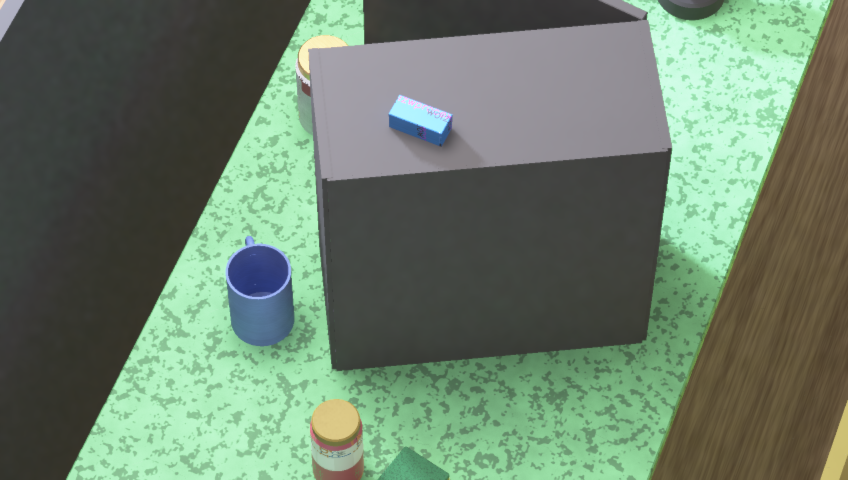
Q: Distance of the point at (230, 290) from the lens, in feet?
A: 11.1
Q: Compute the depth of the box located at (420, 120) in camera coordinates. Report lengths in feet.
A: 10.1
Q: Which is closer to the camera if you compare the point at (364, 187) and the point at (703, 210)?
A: point at (364, 187)
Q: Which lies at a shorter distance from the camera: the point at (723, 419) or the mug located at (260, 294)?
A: mug located at (260, 294)
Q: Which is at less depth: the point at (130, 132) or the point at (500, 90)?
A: point at (500, 90)
